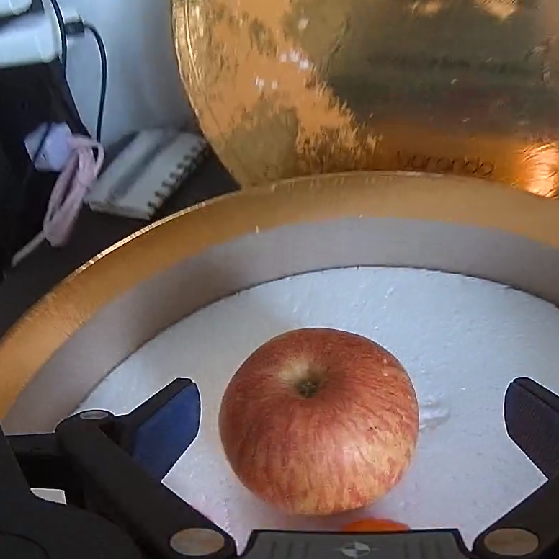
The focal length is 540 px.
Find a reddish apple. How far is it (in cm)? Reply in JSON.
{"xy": [320, 409], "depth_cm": 18.3}
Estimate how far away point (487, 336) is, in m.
0.27
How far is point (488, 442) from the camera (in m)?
0.23
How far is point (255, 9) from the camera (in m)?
0.30
